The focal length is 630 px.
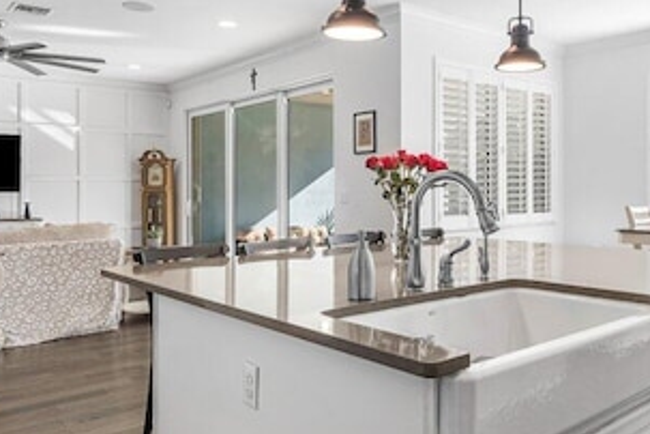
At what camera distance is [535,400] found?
1.21m

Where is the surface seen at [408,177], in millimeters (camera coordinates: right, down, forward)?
(318, -148, 2311)

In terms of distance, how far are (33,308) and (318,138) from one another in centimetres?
298

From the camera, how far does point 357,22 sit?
2.26 metres

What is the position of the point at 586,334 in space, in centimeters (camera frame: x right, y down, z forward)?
(58, 26, 135)

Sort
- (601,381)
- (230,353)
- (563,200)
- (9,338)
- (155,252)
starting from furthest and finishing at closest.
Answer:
(563,200), (9,338), (155,252), (230,353), (601,381)

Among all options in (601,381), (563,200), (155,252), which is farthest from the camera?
(563,200)

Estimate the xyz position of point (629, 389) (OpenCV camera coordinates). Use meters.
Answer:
(0.74, 0.42, 1.45)

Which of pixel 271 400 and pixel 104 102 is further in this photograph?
pixel 104 102

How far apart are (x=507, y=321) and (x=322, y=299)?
712mm

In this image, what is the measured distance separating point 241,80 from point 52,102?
2.78 m

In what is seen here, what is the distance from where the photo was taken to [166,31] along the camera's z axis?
6.15 m

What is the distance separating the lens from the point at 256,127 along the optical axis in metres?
7.51

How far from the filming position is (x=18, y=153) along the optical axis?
836 centimetres

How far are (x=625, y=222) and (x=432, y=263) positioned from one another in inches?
161

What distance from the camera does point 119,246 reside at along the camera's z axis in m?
5.38

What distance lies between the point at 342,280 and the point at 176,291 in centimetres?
49

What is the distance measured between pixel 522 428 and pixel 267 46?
5.89 metres

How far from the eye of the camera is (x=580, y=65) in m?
6.09

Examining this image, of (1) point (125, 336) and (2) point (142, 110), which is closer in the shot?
(1) point (125, 336)

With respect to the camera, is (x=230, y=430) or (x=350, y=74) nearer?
(x=230, y=430)

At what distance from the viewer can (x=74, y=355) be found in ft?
15.5

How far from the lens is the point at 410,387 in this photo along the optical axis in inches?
45.7
